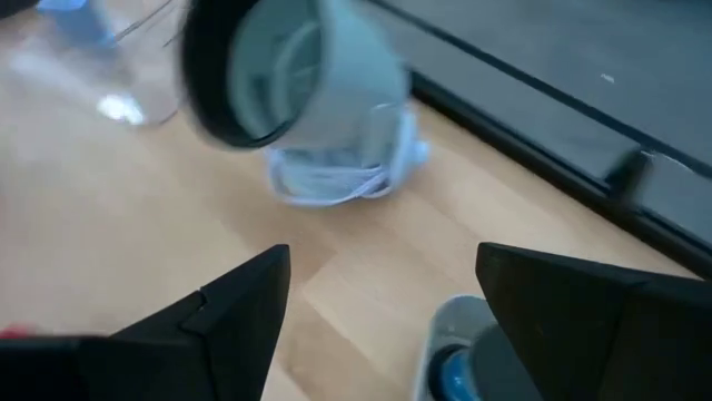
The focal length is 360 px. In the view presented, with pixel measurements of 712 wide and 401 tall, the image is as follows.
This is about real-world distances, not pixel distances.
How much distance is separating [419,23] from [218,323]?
2.035 metres

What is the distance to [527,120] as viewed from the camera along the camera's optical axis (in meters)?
1.494

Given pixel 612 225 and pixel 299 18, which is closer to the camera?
pixel 299 18

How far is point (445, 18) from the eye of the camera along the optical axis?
6.122 ft

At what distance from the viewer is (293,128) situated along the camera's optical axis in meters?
0.189

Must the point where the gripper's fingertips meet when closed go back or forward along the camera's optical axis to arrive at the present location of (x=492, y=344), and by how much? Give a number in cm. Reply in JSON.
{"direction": "forward", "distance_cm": 7.1}

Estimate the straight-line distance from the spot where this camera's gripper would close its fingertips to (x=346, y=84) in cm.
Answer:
13.1

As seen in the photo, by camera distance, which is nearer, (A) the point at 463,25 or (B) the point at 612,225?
(B) the point at 612,225

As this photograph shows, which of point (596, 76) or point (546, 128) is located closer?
point (546, 128)

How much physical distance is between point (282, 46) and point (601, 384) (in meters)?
0.291

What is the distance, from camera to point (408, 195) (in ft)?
1.129

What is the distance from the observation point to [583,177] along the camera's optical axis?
342 millimetres

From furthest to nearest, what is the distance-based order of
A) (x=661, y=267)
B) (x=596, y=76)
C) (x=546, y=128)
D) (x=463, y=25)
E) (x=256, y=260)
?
(x=463, y=25) → (x=596, y=76) → (x=546, y=128) → (x=661, y=267) → (x=256, y=260)

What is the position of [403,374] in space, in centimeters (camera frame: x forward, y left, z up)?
(26.4, -3.5, -12.8)

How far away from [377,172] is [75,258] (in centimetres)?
26.4

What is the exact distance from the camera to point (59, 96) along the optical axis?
1.289ft

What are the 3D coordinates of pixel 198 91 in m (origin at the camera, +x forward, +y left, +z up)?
(0.227, 0.099, 0.069)

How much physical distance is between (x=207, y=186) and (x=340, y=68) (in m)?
0.204

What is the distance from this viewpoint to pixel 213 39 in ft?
0.770

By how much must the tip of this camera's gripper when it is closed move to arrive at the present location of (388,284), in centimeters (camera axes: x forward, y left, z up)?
(18.9, -1.7, -5.1)

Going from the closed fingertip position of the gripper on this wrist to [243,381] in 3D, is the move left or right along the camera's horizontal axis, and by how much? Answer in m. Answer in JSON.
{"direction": "left", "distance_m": 0.033}

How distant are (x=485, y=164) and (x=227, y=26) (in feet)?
0.866

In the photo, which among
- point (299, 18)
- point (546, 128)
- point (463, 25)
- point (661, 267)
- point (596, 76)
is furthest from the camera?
point (463, 25)

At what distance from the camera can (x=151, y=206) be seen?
0.328 m

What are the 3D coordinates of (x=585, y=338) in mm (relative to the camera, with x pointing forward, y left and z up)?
(64, -41, -25)

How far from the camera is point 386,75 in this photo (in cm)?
25.4

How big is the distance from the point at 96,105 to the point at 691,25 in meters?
2.684
